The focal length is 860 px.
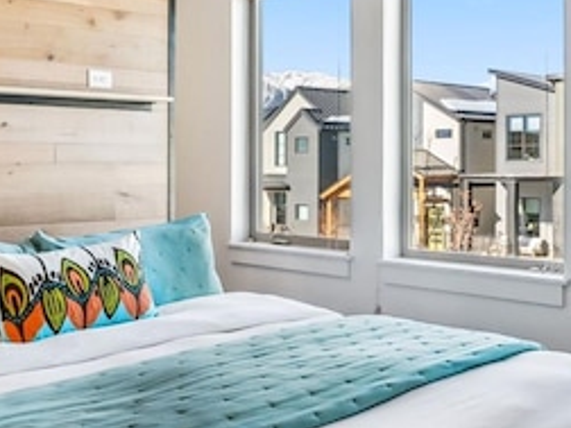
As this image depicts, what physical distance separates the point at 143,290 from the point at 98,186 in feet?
2.68

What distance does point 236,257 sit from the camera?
4605 mm

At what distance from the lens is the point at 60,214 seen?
346cm

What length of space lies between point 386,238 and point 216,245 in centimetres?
112

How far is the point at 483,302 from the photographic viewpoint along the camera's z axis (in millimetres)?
3597

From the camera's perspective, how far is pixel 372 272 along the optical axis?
13.1 feet

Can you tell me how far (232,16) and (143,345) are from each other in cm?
249

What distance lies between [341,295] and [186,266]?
106 centimetres

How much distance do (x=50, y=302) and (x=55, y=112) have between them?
1099 millimetres

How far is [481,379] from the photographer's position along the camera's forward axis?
7.41ft

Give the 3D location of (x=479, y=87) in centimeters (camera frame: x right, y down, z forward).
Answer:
(80, -53, 379)

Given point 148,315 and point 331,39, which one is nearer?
point 148,315

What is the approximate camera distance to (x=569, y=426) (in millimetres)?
2109

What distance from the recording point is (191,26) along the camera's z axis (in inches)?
189

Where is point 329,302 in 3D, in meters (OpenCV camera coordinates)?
(0.20, 0.42, 4.17)

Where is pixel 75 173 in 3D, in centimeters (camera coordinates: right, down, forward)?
(-87, -17, 352)

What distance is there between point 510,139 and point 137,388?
2.18 m

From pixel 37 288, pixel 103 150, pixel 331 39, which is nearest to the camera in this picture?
pixel 37 288

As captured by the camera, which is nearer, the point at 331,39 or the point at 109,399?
the point at 109,399

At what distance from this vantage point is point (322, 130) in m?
4.40

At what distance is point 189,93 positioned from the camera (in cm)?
484

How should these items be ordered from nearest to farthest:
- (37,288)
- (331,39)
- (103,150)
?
(37,288)
(103,150)
(331,39)

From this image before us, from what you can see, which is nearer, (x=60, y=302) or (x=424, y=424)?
(x=424, y=424)
